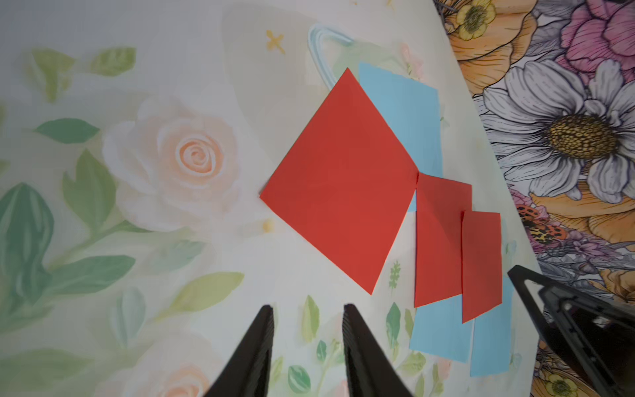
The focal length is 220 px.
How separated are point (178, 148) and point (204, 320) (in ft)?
0.418

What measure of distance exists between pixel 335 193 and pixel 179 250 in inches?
6.20

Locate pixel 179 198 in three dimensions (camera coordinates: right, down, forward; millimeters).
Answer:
(-100, 5, 170)

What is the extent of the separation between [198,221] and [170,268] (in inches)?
1.44

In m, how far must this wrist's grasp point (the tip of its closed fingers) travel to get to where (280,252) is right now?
0.121

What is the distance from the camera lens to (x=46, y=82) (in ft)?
0.444

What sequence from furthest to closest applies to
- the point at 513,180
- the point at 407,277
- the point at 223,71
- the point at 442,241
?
the point at 513,180, the point at 442,241, the point at 407,277, the point at 223,71

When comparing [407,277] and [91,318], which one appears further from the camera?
[407,277]

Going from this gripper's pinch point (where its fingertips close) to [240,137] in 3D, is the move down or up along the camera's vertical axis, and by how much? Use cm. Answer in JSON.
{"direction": "up", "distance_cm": 9.6}

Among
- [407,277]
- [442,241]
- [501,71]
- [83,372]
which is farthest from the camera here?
[501,71]

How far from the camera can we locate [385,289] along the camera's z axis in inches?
11.36

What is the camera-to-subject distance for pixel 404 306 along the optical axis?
1.013 ft

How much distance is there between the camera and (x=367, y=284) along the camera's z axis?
0.271m

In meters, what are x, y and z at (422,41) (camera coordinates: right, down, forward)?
(0.184, -0.232, 0.366)

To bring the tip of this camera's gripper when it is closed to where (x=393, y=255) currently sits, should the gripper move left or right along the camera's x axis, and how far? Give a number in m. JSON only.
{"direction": "right", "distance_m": 0.112}

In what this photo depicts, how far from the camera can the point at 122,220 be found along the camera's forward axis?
0.497 feet

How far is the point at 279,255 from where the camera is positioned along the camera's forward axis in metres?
0.212

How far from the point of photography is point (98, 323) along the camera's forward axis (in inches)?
5.63

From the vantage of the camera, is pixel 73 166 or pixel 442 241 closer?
pixel 73 166

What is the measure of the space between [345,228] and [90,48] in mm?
251

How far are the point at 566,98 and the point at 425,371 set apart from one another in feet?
1.625

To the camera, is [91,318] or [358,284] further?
[358,284]

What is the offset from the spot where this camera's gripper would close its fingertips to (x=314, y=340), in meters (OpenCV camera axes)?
(0.004, 0.091, 0.133)

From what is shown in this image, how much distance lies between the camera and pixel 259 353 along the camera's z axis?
7.1 cm

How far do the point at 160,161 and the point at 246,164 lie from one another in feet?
0.208

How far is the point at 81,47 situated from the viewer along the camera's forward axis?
0.144 metres

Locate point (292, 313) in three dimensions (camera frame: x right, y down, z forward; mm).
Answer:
(-18, 110, 216)
